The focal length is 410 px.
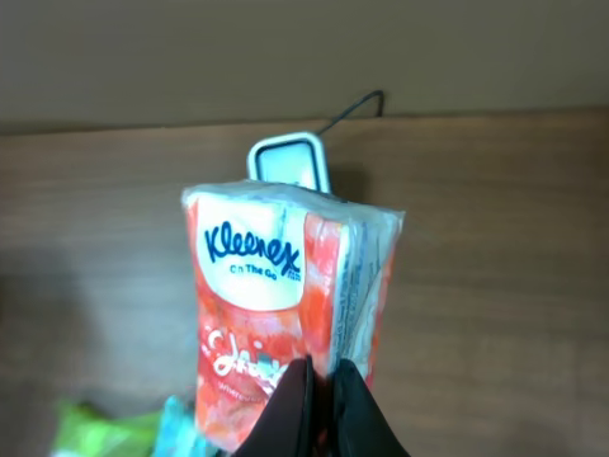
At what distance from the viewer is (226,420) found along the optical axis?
0.354 ft

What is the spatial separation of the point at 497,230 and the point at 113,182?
0.542 m

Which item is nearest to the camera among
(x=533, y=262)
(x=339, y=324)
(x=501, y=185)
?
(x=339, y=324)

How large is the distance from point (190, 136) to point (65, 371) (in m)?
0.359

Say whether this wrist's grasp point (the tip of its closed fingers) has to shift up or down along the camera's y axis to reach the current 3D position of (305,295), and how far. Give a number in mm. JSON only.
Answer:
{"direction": "up", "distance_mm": 20}

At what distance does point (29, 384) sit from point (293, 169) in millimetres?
436

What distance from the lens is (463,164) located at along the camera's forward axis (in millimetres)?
512

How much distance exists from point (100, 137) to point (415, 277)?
53.2cm

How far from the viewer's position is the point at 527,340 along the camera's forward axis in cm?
42.5

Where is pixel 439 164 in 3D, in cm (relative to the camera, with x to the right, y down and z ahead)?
(17.4, -8.2, 51.9)

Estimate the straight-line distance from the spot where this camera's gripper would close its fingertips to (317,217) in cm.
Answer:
3.8

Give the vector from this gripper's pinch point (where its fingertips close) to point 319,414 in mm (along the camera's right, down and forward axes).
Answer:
(-1, 4, -9)

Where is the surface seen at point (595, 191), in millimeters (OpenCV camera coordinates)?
(342, -44, 463)

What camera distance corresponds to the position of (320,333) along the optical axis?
0.086 metres

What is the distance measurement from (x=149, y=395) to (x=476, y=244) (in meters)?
0.428

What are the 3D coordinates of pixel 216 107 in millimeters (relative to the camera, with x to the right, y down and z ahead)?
(-125, -173, 593)

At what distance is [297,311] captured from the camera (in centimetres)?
9.1

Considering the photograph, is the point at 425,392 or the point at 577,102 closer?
the point at 425,392

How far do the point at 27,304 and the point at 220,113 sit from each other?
0.378 metres

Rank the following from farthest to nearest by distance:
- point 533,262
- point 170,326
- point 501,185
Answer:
point 170,326
point 501,185
point 533,262

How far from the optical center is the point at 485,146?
1.687 ft

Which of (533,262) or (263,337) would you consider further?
(533,262)

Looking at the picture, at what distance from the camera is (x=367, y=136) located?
558 mm

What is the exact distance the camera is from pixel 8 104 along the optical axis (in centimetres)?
64.2

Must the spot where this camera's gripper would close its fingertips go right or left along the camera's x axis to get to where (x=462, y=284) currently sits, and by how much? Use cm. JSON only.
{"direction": "right", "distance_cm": 17.6}

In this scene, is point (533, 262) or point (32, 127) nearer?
point (533, 262)

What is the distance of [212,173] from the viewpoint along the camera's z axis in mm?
594
